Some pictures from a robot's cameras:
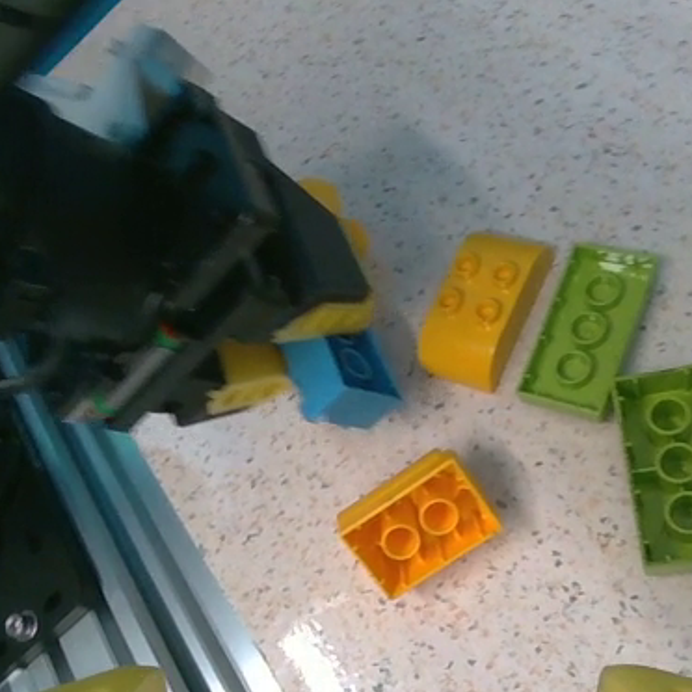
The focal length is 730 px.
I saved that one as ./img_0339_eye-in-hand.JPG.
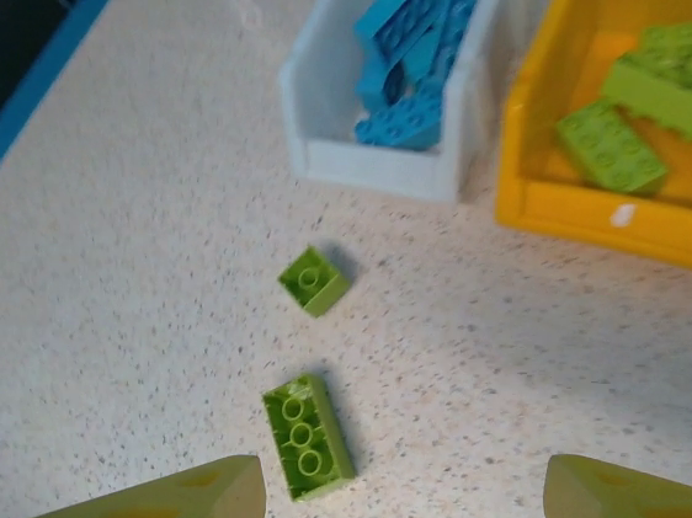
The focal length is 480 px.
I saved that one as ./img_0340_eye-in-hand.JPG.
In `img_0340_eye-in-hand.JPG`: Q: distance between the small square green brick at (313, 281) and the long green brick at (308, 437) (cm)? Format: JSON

{"value_cm": 10}

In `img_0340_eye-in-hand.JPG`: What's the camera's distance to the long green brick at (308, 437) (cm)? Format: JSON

{"value_cm": 28}

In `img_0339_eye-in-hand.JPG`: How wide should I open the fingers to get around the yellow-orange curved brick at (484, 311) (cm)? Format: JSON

{"value_cm": 3}

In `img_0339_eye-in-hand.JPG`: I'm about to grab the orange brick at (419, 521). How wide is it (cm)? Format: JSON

{"value_cm": 5}

